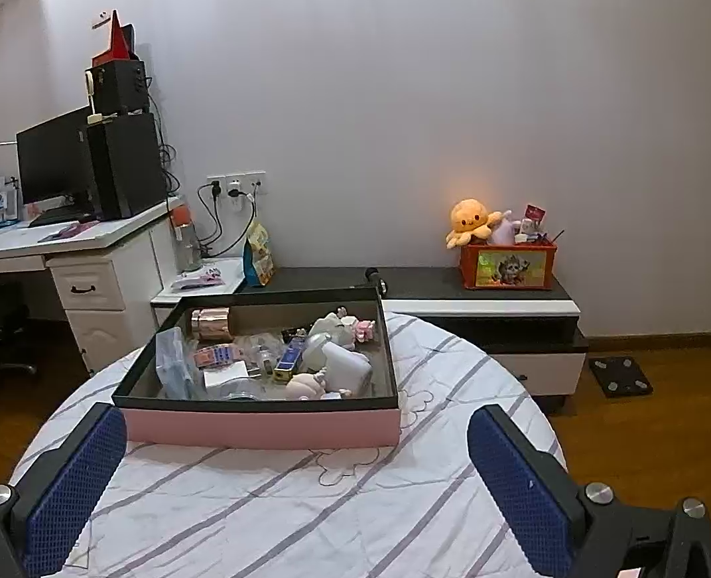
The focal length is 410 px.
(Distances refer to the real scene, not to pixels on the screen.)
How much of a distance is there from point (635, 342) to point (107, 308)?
2.200 metres

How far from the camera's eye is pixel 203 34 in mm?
1265

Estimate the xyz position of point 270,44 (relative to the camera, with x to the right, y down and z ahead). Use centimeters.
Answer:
(-28.0, -89.3, 127.9)

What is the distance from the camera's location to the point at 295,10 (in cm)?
122.0

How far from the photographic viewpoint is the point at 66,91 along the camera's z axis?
4.496 ft

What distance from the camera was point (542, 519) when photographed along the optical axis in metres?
0.071

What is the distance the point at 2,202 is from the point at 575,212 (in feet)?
9.082

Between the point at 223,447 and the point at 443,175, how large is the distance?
4.245 feet

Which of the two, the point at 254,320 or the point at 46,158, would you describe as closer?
the point at 254,320

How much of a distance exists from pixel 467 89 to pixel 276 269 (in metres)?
1.009

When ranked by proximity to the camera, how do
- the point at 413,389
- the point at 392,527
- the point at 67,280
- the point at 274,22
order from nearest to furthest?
the point at 392,527 < the point at 413,389 < the point at 67,280 < the point at 274,22

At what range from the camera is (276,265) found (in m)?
1.628

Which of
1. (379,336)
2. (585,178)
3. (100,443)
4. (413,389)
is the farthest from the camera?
(585,178)

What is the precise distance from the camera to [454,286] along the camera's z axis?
1.388 m

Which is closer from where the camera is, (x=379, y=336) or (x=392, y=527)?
(x=392, y=527)

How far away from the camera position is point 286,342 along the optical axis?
0.521m

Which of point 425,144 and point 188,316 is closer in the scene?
point 188,316

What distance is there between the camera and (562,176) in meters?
1.383

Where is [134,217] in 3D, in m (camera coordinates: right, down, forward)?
(-0.758, -0.254, 1.256)

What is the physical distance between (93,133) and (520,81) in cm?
151.3

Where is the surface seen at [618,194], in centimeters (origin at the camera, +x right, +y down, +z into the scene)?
(107.8, -37.5, 137.6)

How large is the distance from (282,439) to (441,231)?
127.3cm

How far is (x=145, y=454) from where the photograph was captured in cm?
34.1
